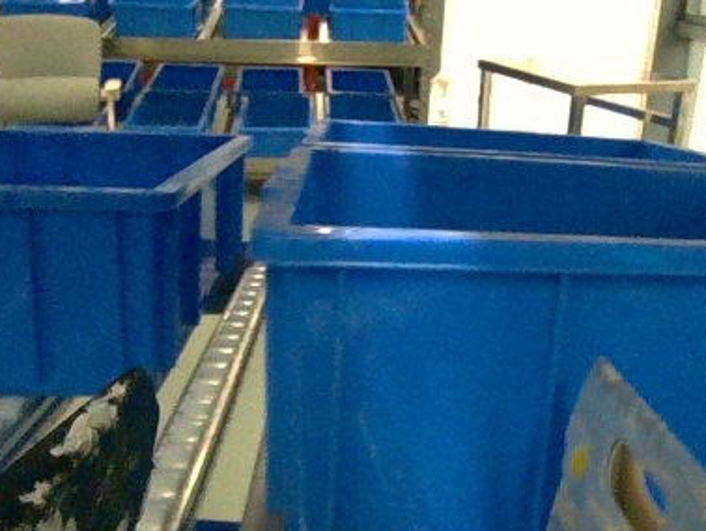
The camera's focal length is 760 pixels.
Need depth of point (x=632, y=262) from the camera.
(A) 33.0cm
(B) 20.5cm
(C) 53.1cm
A

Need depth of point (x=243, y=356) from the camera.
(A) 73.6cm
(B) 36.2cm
A

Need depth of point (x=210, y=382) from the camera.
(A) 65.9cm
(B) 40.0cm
A

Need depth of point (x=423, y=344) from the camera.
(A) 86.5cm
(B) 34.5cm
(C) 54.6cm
B

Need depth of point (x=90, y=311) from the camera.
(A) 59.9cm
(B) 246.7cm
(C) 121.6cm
A

